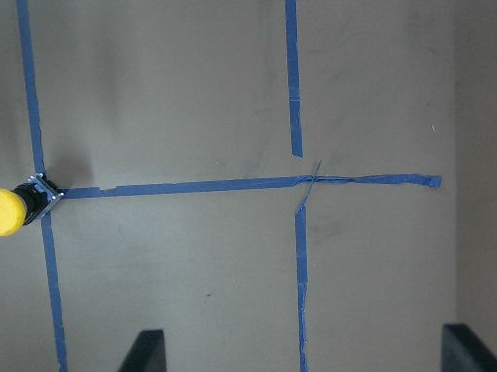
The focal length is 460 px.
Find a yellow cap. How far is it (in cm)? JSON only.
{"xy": [0, 209], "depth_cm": 35.3}
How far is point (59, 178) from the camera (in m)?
0.428
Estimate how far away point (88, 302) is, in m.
0.446
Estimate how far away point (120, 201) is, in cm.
43.1
